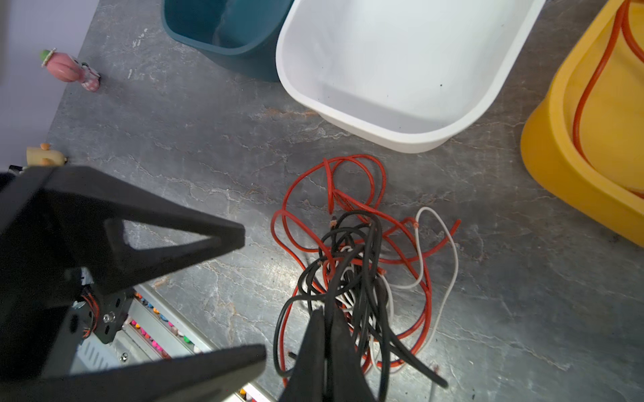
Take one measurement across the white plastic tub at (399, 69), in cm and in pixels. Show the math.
True span ≈ 15.1 cm
Edges: (279, 76), (506, 76)
Apparent span = 506 − 279 = 227 px
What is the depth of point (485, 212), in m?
0.18
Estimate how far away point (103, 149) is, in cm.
35.0
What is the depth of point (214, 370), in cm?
7.5
